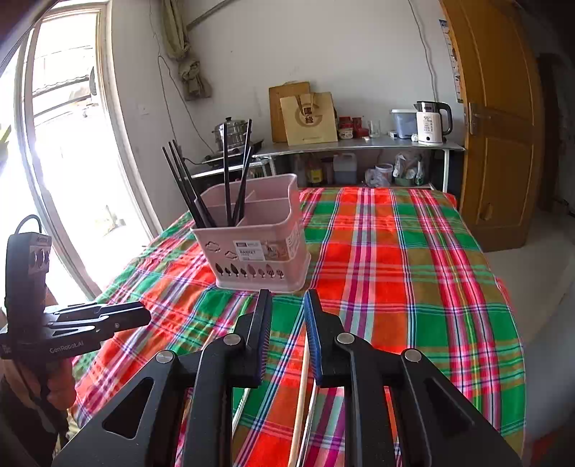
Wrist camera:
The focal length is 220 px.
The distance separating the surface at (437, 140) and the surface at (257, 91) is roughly 1.28 m.
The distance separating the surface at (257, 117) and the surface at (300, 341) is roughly 1.67 m.
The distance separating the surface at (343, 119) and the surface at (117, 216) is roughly 3.78 m.
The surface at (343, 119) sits 1.29 m from the camera.
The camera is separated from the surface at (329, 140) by 1.22 m.
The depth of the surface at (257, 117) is 1.50 m.
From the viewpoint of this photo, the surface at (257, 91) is 1.39 m away.
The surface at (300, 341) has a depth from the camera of 0.24 m.
